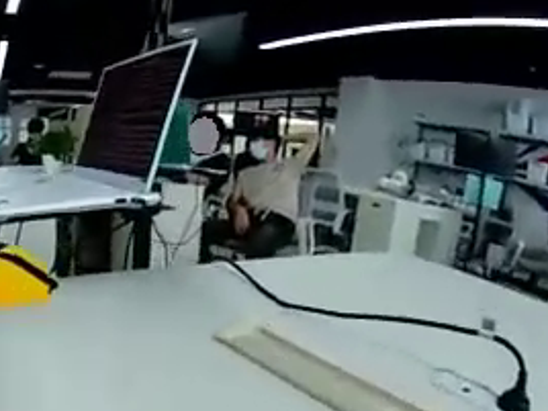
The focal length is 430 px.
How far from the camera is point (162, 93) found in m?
0.63

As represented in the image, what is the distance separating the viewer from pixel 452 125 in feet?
16.70

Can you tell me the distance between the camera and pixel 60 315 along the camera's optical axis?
433 mm

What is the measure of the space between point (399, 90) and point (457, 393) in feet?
19.00

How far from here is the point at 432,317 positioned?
596mm

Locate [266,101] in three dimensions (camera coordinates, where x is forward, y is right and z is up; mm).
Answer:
(6406, -88, 1589)

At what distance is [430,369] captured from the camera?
41.9cm

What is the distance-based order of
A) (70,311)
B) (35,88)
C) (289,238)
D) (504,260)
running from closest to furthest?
(70,311) → (289,238) → (504,260) → (35,88)

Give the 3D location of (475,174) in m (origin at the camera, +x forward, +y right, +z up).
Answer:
(3.625, 1.812, 0.358)

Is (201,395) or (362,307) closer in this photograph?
(201,395)

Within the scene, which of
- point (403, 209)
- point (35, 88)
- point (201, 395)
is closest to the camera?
point (201, 395)

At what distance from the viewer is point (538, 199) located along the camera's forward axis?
4.29m

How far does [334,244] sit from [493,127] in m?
2.82

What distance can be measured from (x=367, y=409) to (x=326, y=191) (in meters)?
3.32

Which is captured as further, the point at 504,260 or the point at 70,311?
the point at 504,260

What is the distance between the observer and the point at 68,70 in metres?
5.15

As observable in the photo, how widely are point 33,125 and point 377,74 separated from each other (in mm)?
4420

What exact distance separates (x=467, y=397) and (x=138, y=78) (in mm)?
679

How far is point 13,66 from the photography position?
4764mm

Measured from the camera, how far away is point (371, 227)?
3.42 metres

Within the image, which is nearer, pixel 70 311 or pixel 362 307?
pixel 70 311

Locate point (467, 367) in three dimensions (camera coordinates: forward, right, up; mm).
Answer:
(434, 226, -172)

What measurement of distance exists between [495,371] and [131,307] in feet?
1.46
